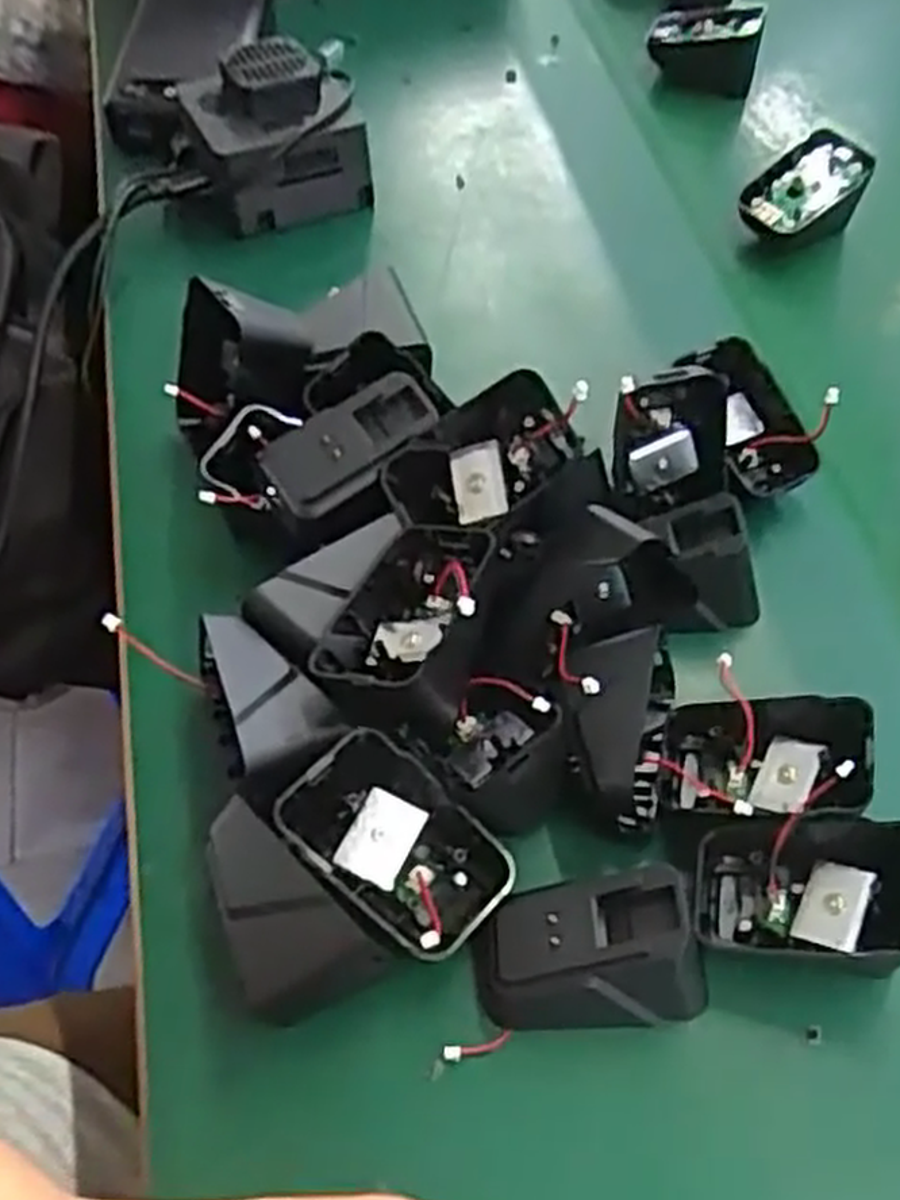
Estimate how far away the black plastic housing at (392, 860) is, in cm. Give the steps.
Edges: (311, 763), (477, 930)
True size ~ 7.3 cm
Size in the image = sqrt((477 - 311)**2 + (930 - 763)**2) = 235 px
Focal length ~ 1050 px
Depth = focal length * true size / size in the image = 1050 * 7.3 / 235 = 32.6 cm
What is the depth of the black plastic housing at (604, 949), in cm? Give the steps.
Edges: (472, 949), (701, 949)
True size ~ 7.0 cm
Size in the image = 701 - 472 = 229 px
Depth = focal length * true size / size in the image = 1050 * 7.0 / 229 = 32.1 cm
